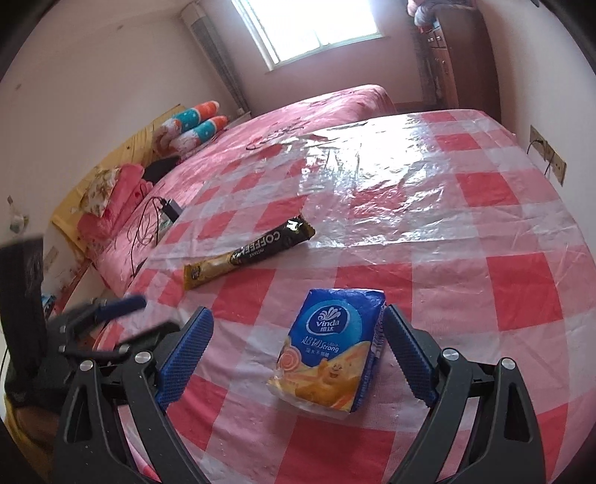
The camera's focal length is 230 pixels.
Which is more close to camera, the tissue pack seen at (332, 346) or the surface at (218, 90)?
The tissue pack seen at (332, 346).
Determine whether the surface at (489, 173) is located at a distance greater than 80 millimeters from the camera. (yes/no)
Yes.
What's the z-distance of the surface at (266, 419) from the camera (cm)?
11.2 centimeters.
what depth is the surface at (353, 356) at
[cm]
10.7 centimeters.
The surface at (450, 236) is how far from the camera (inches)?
5.8 inches.
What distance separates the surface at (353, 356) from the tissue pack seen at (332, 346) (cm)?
1.4 centimeters.
